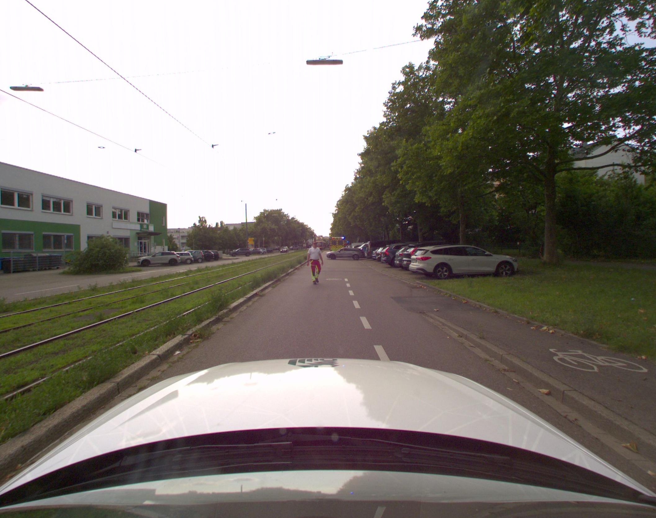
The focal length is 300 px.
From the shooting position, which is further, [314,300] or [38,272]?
[38,272]

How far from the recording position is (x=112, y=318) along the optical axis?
6461mm

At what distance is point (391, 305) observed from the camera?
7.99 m

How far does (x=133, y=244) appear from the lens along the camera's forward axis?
41.4 metres

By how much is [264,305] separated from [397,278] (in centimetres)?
820

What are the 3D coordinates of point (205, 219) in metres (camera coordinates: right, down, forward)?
(-25.04, -7.93, 59.64)

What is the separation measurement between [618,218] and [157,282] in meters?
26.1

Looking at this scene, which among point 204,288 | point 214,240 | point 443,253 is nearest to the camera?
point 204,288

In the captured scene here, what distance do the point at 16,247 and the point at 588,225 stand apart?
45277mm

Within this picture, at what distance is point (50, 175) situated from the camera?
2818 centimetres

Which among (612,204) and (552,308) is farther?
(612,204)

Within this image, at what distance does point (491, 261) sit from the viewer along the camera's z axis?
13.5 meters

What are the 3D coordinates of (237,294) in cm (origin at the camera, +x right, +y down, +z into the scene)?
(-266, 103, 872)

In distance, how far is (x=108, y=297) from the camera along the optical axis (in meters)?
9.81

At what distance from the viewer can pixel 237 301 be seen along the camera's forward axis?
304 inches

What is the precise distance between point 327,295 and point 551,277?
27.3ft

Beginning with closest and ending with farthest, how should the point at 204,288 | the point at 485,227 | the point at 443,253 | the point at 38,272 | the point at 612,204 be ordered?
1. the point at 204,288
2. the point at 443,253
3. the point at 612,204
4. the point at 38,272
5. the point at 485,227

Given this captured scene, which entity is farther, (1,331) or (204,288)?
(204,288)

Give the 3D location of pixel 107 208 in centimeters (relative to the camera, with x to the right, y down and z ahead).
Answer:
(-2813, -632, 3625)

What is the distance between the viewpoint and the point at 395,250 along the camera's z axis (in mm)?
21174

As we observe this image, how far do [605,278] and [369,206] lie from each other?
966 inches

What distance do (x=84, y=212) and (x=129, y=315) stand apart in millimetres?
35542

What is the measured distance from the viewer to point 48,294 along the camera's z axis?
36.8 ft
